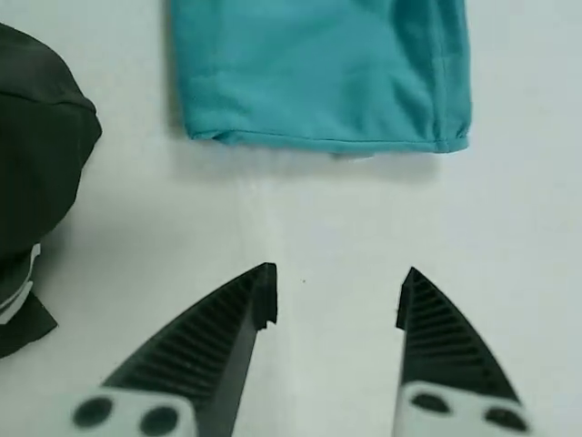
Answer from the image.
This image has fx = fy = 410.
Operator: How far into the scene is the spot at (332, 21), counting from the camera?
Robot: 22.5 centimetres
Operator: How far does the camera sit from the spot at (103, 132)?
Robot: 21.8 centimetres
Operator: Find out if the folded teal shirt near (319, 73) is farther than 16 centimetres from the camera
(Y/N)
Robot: Y
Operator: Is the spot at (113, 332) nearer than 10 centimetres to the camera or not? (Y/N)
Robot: N
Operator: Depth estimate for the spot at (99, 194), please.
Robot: 21.5 centimetres
